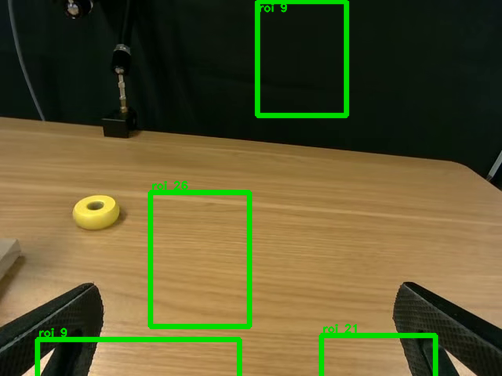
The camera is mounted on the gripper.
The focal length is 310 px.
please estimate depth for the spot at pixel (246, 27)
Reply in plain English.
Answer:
The depth is 61.2 cm.
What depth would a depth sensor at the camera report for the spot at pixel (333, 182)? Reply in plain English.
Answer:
It's about 50.2 cm away.
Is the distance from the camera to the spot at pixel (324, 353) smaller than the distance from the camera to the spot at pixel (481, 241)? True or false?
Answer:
True
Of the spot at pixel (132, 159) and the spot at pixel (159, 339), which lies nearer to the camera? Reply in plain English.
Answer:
The spot at pixel (159, 339) is nearer the lens.
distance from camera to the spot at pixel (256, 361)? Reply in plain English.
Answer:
It's 23.3 cm away.
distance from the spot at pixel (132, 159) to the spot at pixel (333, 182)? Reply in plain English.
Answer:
33.2 cm or so.
